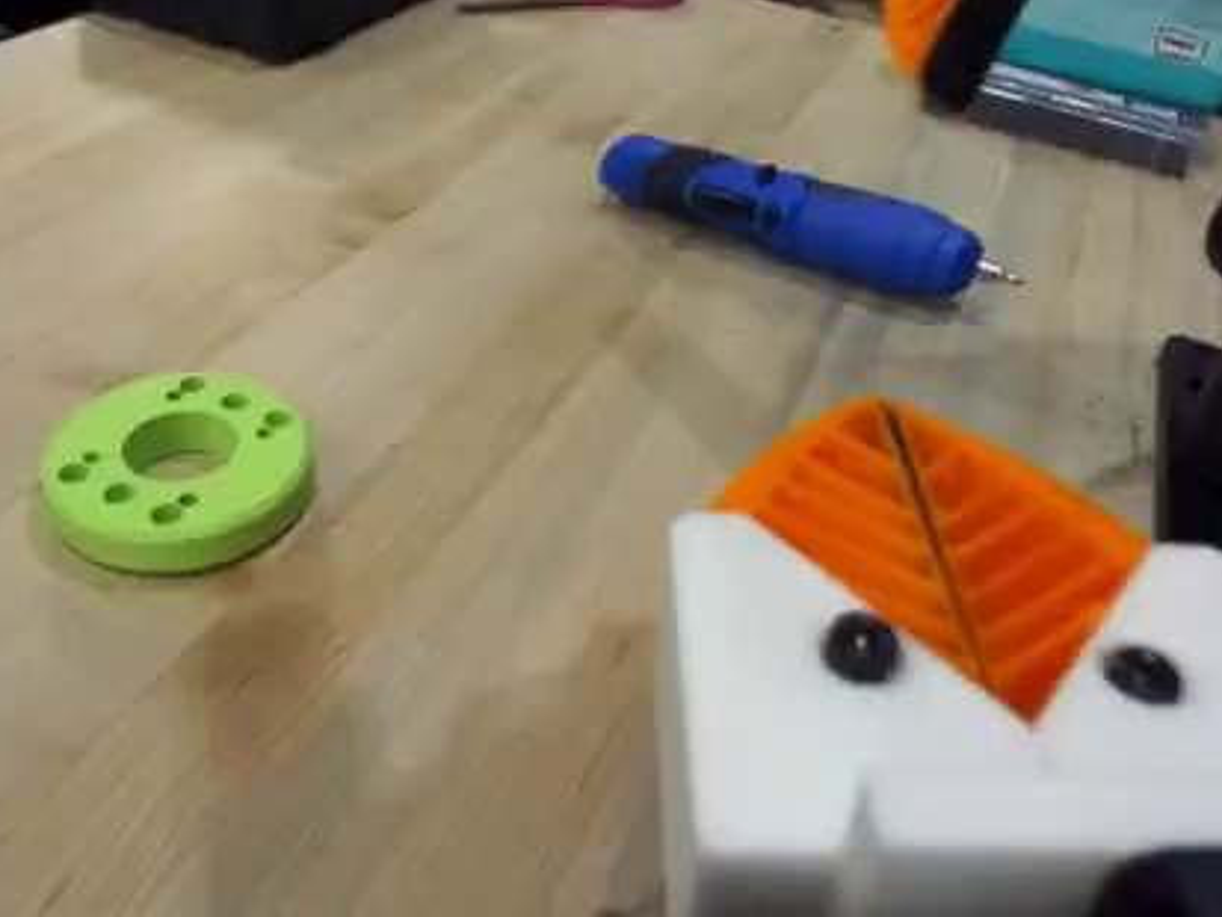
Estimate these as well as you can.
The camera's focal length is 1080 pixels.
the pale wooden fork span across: Pale wooden fork not visible.
